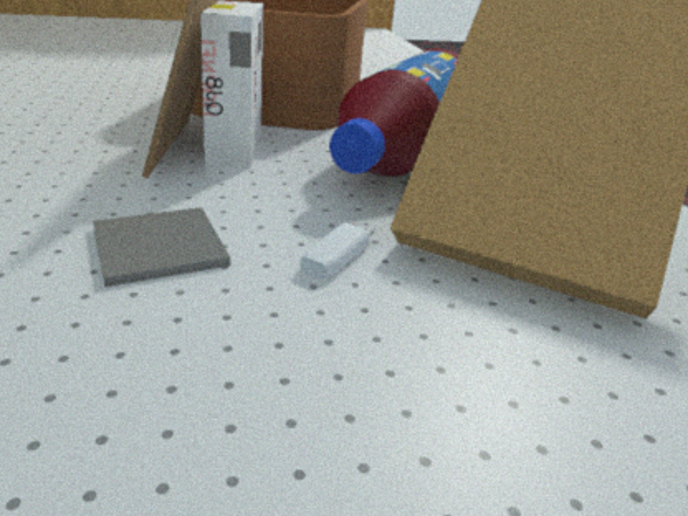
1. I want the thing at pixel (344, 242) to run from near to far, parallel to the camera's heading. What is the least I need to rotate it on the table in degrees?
27
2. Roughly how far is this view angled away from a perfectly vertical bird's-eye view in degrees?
60
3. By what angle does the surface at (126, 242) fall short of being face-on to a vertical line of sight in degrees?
0
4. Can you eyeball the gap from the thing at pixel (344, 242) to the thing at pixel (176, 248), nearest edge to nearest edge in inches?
1.3
